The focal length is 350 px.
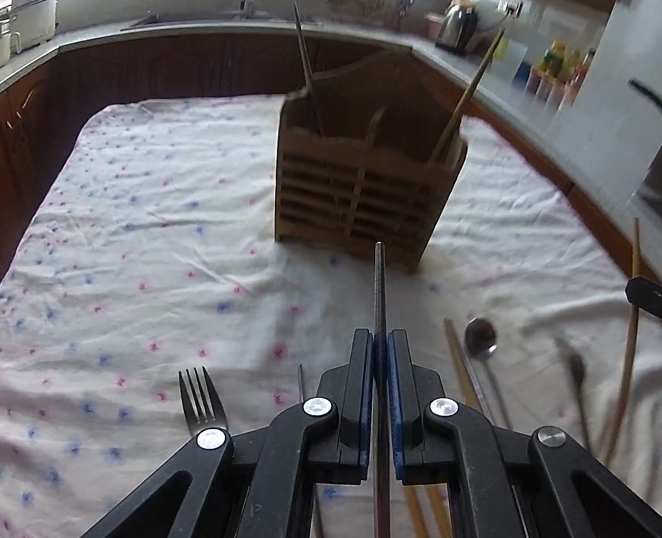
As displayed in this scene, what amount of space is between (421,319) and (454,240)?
127mm

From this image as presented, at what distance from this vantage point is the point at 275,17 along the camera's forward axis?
115.6 centimetres

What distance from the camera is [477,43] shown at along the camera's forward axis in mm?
1391

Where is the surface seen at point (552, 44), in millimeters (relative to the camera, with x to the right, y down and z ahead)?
(828, -876, 918)

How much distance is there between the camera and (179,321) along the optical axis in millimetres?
254

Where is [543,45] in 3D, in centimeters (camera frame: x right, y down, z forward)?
(87.3, -96.3, 103.3)

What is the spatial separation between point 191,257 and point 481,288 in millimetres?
285

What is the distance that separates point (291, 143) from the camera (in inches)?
10.24

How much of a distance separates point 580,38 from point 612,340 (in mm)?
1276

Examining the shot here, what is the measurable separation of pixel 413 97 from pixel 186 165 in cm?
28.7

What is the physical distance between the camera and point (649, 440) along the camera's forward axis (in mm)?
201

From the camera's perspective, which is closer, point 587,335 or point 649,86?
point 587,335

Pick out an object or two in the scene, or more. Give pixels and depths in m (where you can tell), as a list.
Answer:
- fork (202, 400): 0.211 m
- floral tablecloth (123, 215): 0.323 m
- wooden utensil holder (364, 199): 0.284 m
- kettle (458, 21): 1.082 m
- thin metal chopstick (379, 283)
- metal spoon (481, 336): 0.271 m

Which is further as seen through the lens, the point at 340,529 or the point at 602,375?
the point at 602,375

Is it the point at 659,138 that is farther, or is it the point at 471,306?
the point at 659,138

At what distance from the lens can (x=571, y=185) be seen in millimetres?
536

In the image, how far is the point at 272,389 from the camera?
0.23 metres

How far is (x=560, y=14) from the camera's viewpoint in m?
0.89
